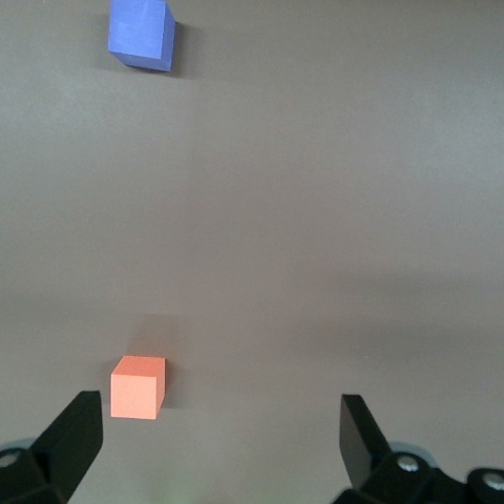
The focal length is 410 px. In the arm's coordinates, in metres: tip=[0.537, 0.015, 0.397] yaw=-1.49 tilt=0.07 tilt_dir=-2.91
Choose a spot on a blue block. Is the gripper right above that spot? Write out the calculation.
Blue block: at (142, 25)
Going straight down, the gripper lands at: (237, 244)
Offset right in the image ~ -0.102 m
Offset up in the image ~ 0.257 m
Image right, in the arm's axes = (cos(yaw), sin(yaw)) = (cos(-1.49), sin(-1.49)) = (0.081, -0.997)
Image up, in the arm's axes = (-sin(yaw), cos(yaw)) = (0.997, 0.081)
Move = offset right * image right + offset up * image up = -0.102 * (0.081, -0.997) + 0.257 * (0.997, 0.081) = (0.248, 0.123) m
Target = tip + move = (0.537, 0.015) + (0.248, 0.123) = (0.785, 0.138) m
Length of the move = sqrt(0.248**2 + 0.123**2) = 0.277 m
Lined up (within 0.02 m)? 0.277 >= 0.02, so no
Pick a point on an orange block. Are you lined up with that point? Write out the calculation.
Orange block: at (138, 377)
Going straight down, the gripper lands at: (237, 244)
Offset right in the image ~ -0.134 m
Offset up in the image ~ -0.169 m
Image right, in the arm's axes = (cos(yaw), sin(yaw)) = (cos(-1.49), sin(-1.49)) = (0.081, -0.997)
Image up, in the arm's axes = (-sin(yaw), cos(yaw)) = (0.997, 0.081)
Move = offset right * image right + offset up * image up = -0.134 * (0.081, -0.997) + (-0.169) * (0.997, 0.081) = (-0.179, 0.120) m
Target = tip + move = (0.537, 0.015) + (-0.179, 0.120) = (0.358, 0.135) m
Length of the move = sqrt((-0.179)**2 + 0.120**2) = 0.216 m
Lined up (within 0.02 m)? 0.216 >= 0.02, so no
